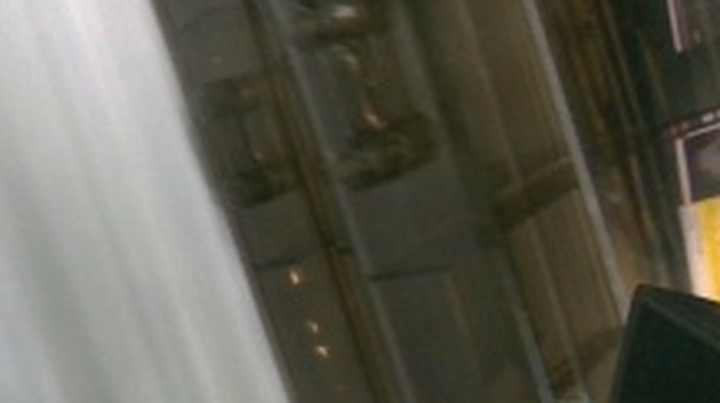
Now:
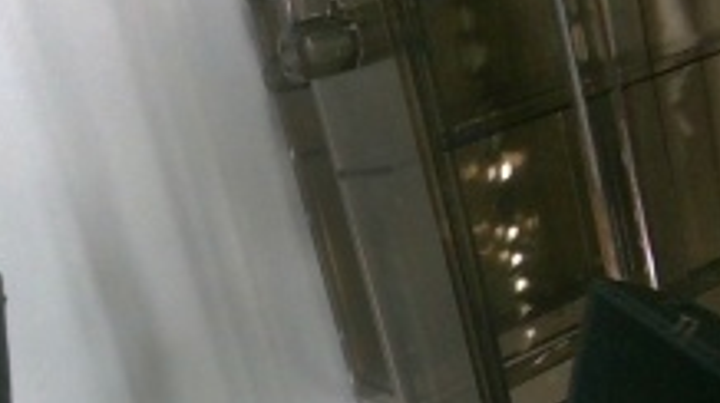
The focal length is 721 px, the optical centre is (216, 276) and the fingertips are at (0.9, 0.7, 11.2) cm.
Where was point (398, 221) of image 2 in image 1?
[451, 319]
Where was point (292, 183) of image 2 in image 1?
[246, 294]
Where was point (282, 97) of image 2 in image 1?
[234, 213]
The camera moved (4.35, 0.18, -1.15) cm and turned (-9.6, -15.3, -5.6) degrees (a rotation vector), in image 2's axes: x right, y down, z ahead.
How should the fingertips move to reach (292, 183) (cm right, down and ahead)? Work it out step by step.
Same point in image 1: (246, 294)
Lens distortion: small
Corrected for the turn = (246, 294) rotated by (9.6, 15.3, 5.6) degrees = (451, 183)
Disparity in x = 451 - 292 = 159 px
Pixels from centre = 451 - 216 = 235 px
Depth = (focal length * move right - pixels from centre * move ahead) / disparity = (721 * 4.35 - 235 * (-1.15)) / 159 = (3136.35 - (-270.25)) / 159 = 3406.6 / 159 = 21.4 cm
Right of the camera = (x - centre x) * depth / focal length = (292 - 216) * 21.4 / 721 = 2.3 cm
Down from the camera = (y - centre y) * depth / focal length = (183 - 276) * 21.4 / 721 = -2.8 cm
Offset = (right, down, depth) - fingertips = (2.3, -2.8, 21.4) - (0.9, 0.7, 11.2) = (1.4, -3.5, 10.2) cm
Between the fingers? no
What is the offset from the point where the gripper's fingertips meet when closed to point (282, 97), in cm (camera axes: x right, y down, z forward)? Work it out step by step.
Same point in image 1: (234, 213)
Lens distortion: small
Corrected for the turn = (234, 213) rotated by (9.6, 15.3, 5.6) degrees = (449, 94)
Disparity in x = 449 - 282 = 167 px
Pixels from centre = 449 - 216 = 233 px
Depth = (focal length * move right - pixels from centre * move ahead) / disparity = (721 * 4.35 - 233 * (-1.15)) / 167 = (3136.35 - (-267.95)) / 167 = 3404.3 / 167 = 20.4 cm
Right of the camera = (x - centre x) * depth / focal length = (282 - 216) * 20.4 / 721 = 1.9 cm
Down from the camera = (y - centre y) * depth / focal length = (97 - 276) * 20.4 / 721 = -5.1 cm
Offset = (right, down, depth) - fingertips = (1.9, -5.1, 20.4) - (0.9, 0.7, 11.2) = (1.0, -5.8, 9.2) cm
Between the fingers? no
